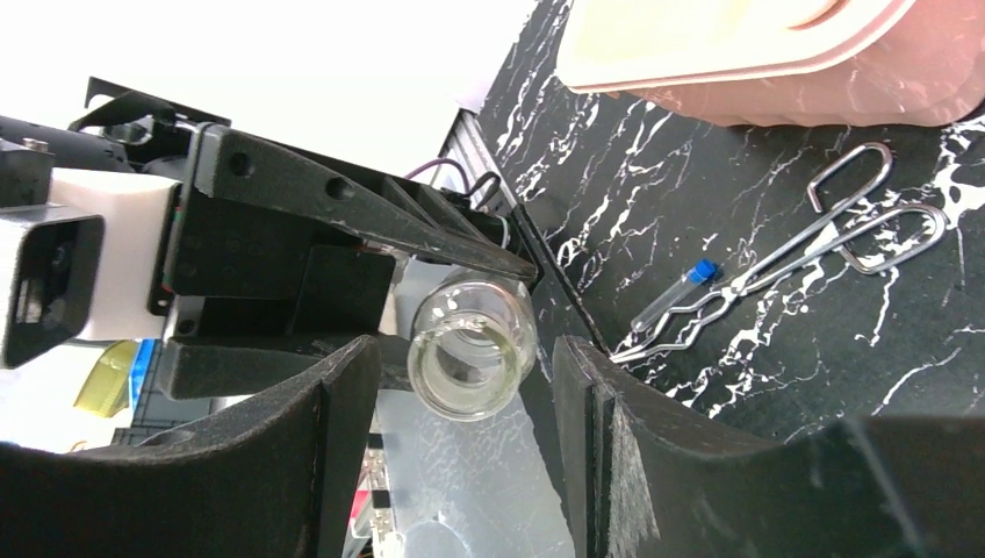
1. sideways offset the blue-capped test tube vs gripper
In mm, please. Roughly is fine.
166 right
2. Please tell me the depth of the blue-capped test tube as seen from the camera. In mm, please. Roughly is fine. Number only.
375
